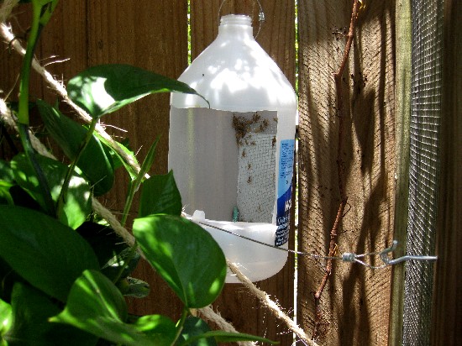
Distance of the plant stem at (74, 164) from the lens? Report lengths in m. 0.74 m
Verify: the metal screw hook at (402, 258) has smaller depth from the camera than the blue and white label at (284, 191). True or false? True
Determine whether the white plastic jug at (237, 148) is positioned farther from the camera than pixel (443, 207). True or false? True
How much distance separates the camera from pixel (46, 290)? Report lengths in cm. 68 cm
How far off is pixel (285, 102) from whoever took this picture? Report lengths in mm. 1115 mm
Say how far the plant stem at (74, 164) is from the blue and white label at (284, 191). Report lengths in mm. 410 mm
